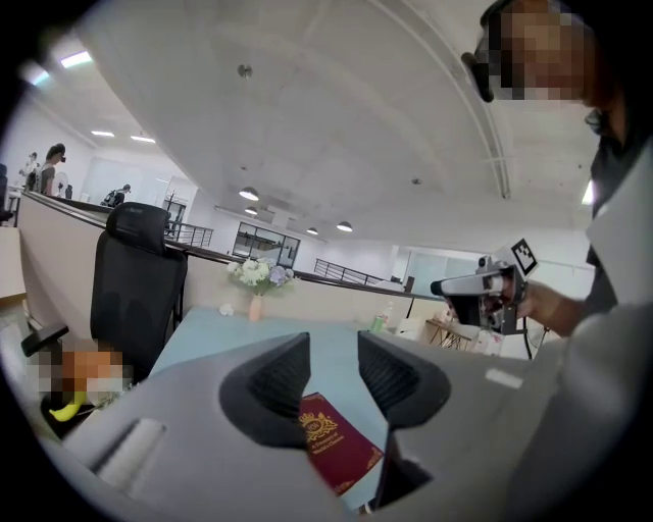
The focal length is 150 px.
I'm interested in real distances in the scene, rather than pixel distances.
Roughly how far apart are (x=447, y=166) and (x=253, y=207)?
21.791 ft

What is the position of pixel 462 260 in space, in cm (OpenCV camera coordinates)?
(434.9, 11.9, 403.3)

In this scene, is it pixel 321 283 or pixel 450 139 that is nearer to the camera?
pixel 321 283

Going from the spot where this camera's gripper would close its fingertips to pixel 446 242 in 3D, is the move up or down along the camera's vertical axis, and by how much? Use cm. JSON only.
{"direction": "up", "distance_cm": 41.2}

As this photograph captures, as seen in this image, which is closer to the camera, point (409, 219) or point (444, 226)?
point (444, 226)

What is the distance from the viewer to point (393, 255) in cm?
482.6

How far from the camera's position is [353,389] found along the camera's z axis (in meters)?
0.399

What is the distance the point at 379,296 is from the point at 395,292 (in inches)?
10.89

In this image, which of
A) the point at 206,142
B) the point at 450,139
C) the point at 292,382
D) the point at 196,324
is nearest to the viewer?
the point at 292,382

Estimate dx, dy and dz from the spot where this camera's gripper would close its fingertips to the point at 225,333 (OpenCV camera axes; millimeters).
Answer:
(-402, 244, 378)

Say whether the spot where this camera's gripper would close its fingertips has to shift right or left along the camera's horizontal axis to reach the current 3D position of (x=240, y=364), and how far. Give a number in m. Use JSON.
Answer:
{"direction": "left", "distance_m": 0.046}

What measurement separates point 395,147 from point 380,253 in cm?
346.4

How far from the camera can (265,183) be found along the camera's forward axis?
4.781 meters

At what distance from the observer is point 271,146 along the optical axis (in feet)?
10.066

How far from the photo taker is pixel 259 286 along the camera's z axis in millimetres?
667

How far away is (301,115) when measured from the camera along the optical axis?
7.164ft

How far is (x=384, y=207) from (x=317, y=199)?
7.752ft

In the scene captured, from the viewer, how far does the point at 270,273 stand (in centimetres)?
65.1

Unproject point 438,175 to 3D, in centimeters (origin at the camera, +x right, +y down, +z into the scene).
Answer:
(250.9, -185.9, 282.1)

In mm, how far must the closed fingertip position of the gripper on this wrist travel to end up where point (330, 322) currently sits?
901

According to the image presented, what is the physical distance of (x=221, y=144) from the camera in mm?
2715

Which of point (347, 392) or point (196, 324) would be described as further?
point (196, 324)

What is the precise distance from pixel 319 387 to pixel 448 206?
179.81 inches

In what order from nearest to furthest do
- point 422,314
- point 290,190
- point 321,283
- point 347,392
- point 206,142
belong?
point 347,392, point 321,283, point 422,314, point 206,142, point 290,190

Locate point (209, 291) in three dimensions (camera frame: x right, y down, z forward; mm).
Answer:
(-562, 163, 610)

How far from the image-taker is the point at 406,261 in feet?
17.583

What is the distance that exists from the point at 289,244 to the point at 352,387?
7032 millimetres
